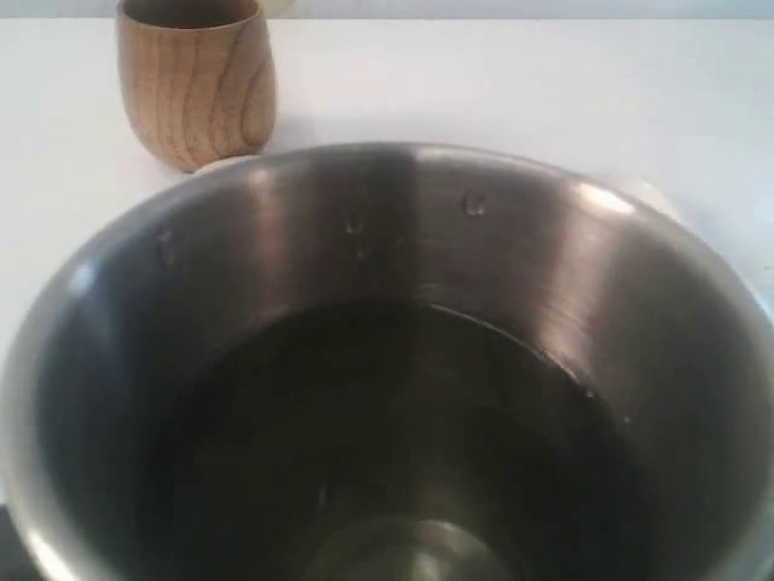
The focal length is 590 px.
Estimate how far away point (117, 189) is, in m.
0.318
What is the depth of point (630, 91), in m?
0.436
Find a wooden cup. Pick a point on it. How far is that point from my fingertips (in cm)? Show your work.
Where the fingertips would meet: pixel (394, 422), depth ~ 12.0 cm
Wooden cup: pixel (196, 79), depth ~ 27.4 cm
Forward = object depth - fingertip depth = 27.4 - 12.0 = 15.4 cm
Right of the fingertips ~ -8.8 cm
Down from the fingertips ~ -11.6 cm
Distance = sqrt(forward**2 + right**2 + down**2) = sqrt(15.4**2 + (-8.8)**2 + (-11.6)**2) = 21.2 cm
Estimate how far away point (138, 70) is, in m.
0.278
